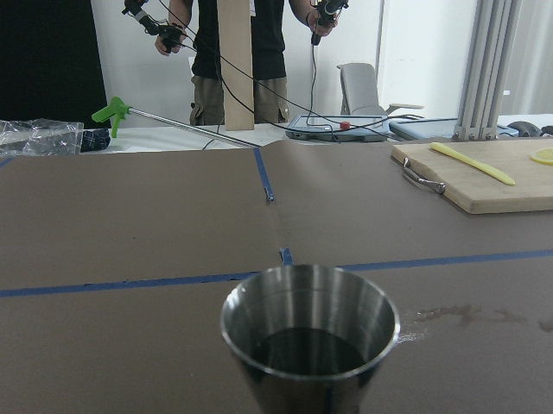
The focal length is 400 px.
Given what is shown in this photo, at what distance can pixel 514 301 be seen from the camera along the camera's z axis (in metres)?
0.302

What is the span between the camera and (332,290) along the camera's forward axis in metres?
0.208

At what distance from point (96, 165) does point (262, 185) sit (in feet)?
0.901

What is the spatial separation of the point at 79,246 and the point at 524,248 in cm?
42.0

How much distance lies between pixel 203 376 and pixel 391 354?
11.8 cm

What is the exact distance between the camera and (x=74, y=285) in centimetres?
32.7

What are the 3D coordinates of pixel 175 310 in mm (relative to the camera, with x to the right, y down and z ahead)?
(-75, 75, 297)

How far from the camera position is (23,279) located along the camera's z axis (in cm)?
33.6

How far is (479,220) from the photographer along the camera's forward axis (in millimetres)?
429

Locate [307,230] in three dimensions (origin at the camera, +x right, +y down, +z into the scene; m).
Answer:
(0.031, 0.022, 0.412)

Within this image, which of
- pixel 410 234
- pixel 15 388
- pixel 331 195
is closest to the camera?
pixel 15 388

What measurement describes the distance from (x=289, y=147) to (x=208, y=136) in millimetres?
398

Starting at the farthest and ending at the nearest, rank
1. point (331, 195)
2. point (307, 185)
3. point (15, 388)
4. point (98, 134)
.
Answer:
point (98, 134), point (307, 185), point (331, 195), point (15, 388)

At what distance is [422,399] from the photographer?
0.733 ft

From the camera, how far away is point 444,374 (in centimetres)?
23.9

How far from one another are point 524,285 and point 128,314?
307mm

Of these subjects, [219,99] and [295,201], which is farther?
[219,99]

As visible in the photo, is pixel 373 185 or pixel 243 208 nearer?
pixel 243 208

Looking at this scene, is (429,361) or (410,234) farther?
(410,234)

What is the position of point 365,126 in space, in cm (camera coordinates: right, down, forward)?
(25.3, -23.9, 115.3)

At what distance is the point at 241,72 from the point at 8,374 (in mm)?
1100

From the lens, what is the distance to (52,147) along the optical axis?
925 millimetres

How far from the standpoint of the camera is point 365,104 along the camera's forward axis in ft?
7.500
